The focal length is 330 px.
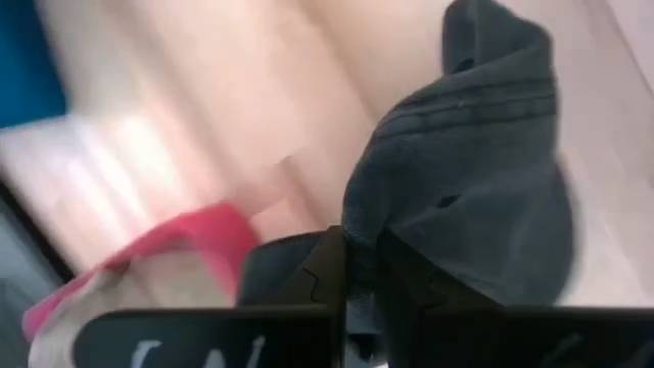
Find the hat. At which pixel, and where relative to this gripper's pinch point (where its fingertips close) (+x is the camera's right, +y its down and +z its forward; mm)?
(480, 175), offset (45, -23, 10)

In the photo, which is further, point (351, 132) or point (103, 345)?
point (351, 132)

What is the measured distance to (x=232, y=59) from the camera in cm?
25.0

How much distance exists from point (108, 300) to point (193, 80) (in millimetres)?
195

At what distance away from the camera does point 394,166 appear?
0.100 m

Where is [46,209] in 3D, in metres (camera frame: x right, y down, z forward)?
(-0.318, 0.025, 0.368)

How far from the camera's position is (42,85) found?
0.286 m

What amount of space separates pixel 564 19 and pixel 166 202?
0.332 m

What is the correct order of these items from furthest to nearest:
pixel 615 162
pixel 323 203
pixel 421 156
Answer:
pixel 323 203 → pixel 615 162 → pixel 421 156

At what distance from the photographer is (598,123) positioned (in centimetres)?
19.3

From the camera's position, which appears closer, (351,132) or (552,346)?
(552,346)

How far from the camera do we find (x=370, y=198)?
9.6 cm

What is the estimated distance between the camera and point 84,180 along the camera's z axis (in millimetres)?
336

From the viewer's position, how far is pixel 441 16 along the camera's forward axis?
20.1 cm

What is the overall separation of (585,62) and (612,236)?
110mm

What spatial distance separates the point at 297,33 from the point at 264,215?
145 millimetres

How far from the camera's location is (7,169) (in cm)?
36.7

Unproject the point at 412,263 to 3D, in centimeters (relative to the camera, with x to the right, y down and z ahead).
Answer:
(1.9, 1.8, 7.7)
